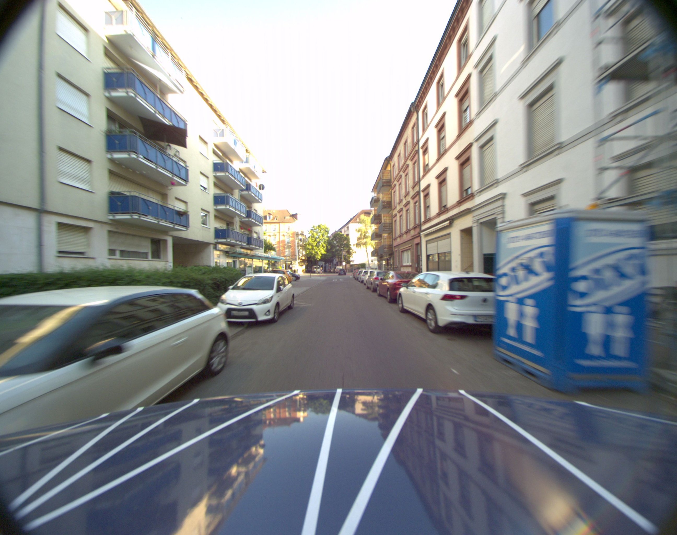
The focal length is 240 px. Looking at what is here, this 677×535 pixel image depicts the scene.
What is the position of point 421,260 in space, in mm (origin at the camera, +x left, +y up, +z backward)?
(-6505, 792, -18840)

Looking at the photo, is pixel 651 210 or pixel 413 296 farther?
pixel 413 296

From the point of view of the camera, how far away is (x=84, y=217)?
9.69m

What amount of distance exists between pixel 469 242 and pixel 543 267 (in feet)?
35.2

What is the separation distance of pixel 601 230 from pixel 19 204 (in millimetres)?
14439

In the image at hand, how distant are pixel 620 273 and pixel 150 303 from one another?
563 centimetres

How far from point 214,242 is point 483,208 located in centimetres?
1887

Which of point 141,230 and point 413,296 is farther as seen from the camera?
point 141,230

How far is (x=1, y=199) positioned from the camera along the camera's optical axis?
7.32m

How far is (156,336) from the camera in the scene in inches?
108

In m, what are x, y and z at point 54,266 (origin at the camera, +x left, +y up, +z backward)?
(10.47, 0.13, -8.74)

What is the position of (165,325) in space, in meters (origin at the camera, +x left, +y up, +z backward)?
(2.49, -0.79, -3.39)

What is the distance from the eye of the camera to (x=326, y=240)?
2907 inches

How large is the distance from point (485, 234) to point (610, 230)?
9.07m

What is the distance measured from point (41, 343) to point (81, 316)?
0.95 metres

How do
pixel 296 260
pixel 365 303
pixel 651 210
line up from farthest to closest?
pixel 296 260
pixel 365 303
pixel 651 210

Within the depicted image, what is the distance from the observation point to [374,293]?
50.7ft

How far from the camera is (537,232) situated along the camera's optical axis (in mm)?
3115

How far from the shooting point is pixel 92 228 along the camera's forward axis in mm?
10088

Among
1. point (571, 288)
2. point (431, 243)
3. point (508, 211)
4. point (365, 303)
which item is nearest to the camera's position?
point (571, 288)

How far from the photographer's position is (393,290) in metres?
9.85

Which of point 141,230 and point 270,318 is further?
point 141,230

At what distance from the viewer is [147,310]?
2.71 metres
